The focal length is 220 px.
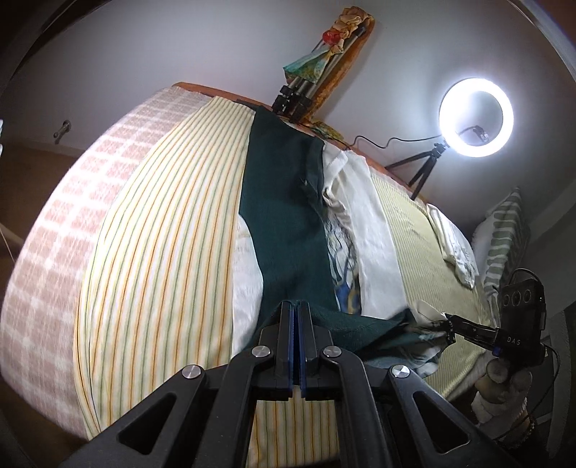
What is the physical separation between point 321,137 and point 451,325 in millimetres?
474

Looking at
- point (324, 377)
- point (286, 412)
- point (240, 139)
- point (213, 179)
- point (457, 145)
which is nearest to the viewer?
point (324, 377)

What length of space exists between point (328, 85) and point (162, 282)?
19.78 inches

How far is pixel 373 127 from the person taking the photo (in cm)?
51.3

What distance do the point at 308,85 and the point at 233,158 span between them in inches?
11.02

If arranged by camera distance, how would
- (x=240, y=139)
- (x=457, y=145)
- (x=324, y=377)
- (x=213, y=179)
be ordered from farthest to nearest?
(x=457, y=145), (x=240, y=139), (x=213, y=179), (x=324, y=377)

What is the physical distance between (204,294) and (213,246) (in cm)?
5.0

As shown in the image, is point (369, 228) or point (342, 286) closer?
point (342, 286)

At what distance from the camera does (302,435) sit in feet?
0.466

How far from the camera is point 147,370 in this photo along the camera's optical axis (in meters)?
0.122

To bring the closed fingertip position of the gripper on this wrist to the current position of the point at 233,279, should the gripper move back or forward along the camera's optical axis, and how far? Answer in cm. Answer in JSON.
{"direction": "forward", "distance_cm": 6.6}

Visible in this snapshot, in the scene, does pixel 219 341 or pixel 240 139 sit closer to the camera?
pixel 219 341

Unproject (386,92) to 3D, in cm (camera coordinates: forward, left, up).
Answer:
(42.0, -24.8, 40.0)

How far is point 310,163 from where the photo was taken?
13.91 inches

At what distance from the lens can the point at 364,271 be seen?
0.919 feet

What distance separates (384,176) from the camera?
55.1 centimetres

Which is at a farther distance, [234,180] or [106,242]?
[234,180]

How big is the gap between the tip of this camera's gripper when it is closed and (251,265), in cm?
8.9

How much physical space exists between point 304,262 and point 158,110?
0.354m

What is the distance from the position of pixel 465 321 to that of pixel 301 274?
21.0cm

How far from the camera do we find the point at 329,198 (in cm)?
31.8

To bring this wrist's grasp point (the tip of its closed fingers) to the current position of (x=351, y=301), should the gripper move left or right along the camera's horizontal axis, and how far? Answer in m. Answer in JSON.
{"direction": "right", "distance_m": 0.072}

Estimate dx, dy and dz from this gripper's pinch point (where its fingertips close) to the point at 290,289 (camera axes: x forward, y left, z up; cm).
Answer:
(8.4, -0.1, -0.6)

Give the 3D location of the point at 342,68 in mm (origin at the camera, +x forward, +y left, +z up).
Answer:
(361, -117, 401)

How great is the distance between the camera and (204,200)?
0.227 m

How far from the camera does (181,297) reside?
16.6 cm

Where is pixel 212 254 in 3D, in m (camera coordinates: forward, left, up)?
(0.200, 0.074, -0.006)
